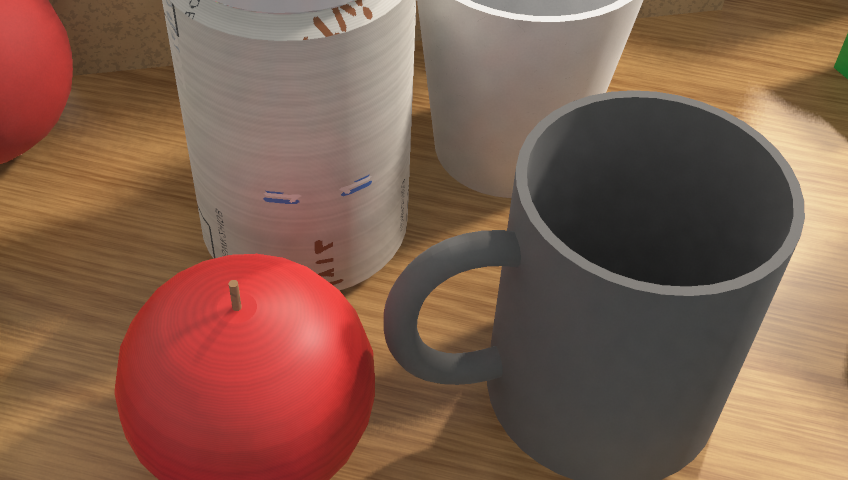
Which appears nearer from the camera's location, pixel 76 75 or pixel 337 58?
pixel 337 58

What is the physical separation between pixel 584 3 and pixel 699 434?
174 mm

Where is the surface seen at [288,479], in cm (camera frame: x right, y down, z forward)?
(-3.7, 6.5, 28.8)

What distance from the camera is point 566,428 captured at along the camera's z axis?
316 millimetres

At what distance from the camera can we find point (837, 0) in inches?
20.20

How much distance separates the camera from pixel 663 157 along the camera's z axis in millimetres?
328

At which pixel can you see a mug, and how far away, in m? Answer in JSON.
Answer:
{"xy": [597, 331], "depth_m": 0.280}

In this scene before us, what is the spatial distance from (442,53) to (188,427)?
0.530 ft

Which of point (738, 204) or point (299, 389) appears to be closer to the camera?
point (299, 389)

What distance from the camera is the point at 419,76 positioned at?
1.519ft

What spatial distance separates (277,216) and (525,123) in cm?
9.7

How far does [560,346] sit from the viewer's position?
0.961ft

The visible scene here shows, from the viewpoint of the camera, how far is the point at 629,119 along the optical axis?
31.8cm

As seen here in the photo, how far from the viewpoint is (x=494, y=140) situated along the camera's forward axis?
0.389 meters

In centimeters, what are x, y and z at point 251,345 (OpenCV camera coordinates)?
(-4.6, 2.8, 28.1)

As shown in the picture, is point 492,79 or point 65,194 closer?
point 492,79

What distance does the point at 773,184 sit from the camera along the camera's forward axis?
299 mm

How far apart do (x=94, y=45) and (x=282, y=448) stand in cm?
23.6
